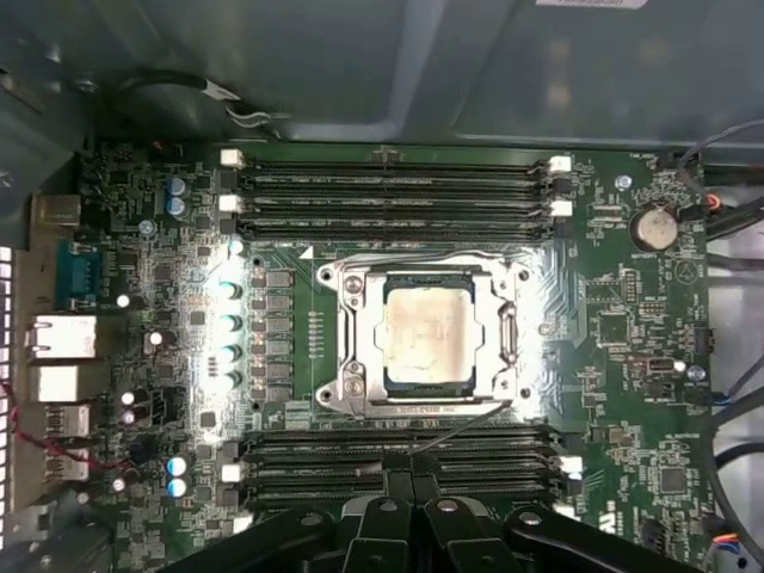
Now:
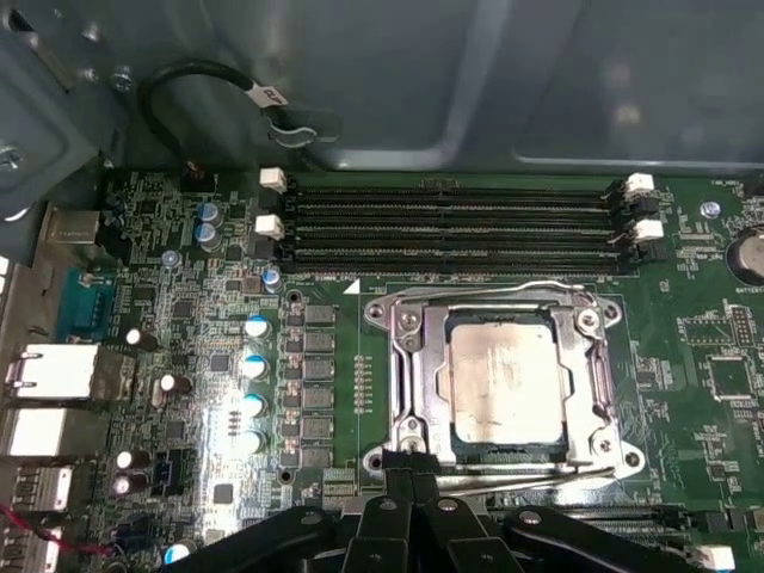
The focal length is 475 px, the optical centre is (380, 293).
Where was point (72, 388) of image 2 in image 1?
[80, 350]
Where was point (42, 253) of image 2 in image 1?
[35, 235]
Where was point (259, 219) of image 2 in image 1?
[222, 198]
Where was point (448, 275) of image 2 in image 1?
[389, 242]
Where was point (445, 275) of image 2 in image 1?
[387, 242]
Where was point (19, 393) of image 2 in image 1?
[38, 355]
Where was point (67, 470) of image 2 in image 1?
[85, 408]
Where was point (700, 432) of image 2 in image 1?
[581, 371]
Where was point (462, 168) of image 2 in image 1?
[406, 141]
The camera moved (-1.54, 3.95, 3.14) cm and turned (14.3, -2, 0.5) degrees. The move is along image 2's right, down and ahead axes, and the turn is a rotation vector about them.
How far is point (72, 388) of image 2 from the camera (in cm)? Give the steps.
Match in image 1: (80, 350)
Lens distortion: small
With the camera's turn undone = (80, 350) rotated by (-14.3, 2, -0.5) degrees = (86, 477)
Parallax in y = 477 − 388 = 89 px
Pixels from centre = 477 − 293 = 184 px
Depth = (focal length × move down − pixels from centre × move ahead) ÷ parallax = (475 × 3.95 − 184 × 3.14) ÷ 89 = (1876.25 − 577.76) ÷ 89 = 1298.49 ÷ 89 = 14.6 cm
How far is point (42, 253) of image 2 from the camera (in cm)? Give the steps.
Match in image 1: (35, 235)
Lens distortion: small
With the camera's turn undone = (35, 235) rotated by (-14.3, 2, -0.5) degrees = (59, 357)
Parallax in y = 357 − 253 = 104 px
Pixels from centre = 357 − 293 = 64 px
Depth = (focal length × move down − pixels from centre × move ahead) ÷ parallax = (475 × 3.95 − 64 × 3.14) ÷ 104 = (1876.25 − 200.96) ÷ 104 = 1675.29 ÷ 104 = 16.1 cm
